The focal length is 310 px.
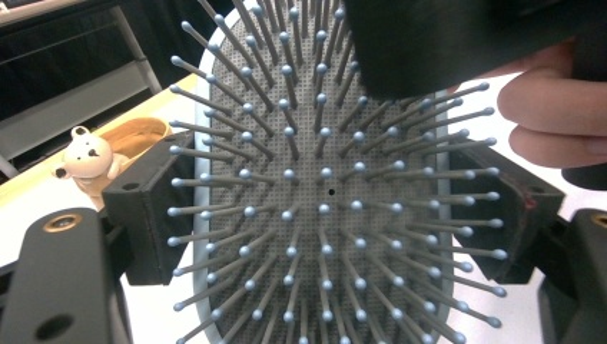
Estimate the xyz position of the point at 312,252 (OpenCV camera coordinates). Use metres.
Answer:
(0.002, 0.023, 0.088)

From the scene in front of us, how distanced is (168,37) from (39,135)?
0.910 meters

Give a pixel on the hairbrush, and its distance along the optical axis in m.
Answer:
(322, 194), 0.089 m

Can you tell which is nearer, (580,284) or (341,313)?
(580,284)

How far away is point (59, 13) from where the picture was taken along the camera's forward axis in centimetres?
90.0

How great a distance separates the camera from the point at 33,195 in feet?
1.101

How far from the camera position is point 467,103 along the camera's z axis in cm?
33.9

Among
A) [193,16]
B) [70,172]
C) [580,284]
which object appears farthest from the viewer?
[193,16]

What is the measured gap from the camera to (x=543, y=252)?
7.3 centimetres

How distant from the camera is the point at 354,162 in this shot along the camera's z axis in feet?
0.293

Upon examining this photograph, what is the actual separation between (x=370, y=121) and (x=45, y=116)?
181.1 cm

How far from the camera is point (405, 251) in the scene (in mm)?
89

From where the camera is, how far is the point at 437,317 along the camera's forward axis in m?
0.090

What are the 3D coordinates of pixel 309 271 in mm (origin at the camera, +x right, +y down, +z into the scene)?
(2, 28, 88)

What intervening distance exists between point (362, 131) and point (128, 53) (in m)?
1.924

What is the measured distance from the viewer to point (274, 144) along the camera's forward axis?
3.54 inches

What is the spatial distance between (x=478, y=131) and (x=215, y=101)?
28.8cm

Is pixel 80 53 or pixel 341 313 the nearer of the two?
pixel 341 313
